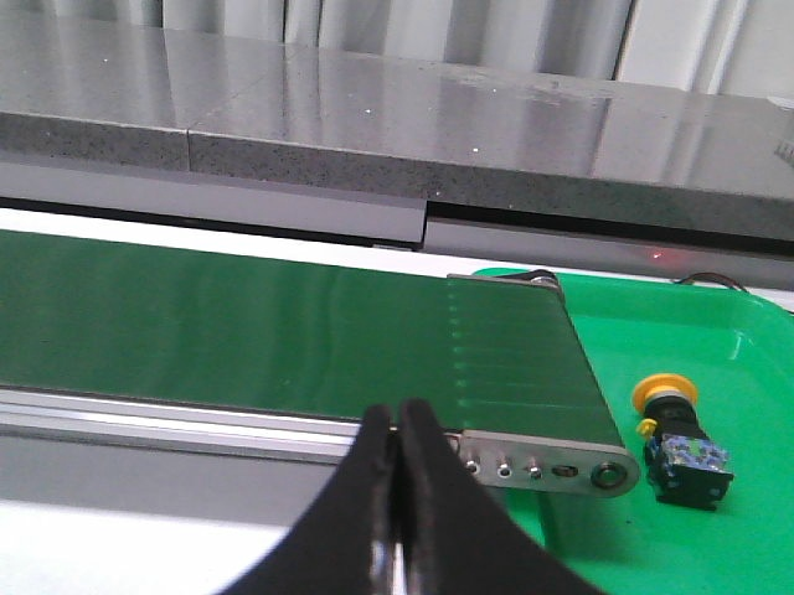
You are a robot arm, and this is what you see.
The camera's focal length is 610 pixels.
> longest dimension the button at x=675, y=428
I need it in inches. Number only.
3.3
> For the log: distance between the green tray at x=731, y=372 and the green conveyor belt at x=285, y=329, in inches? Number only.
13.4
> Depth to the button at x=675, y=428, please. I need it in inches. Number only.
13.9
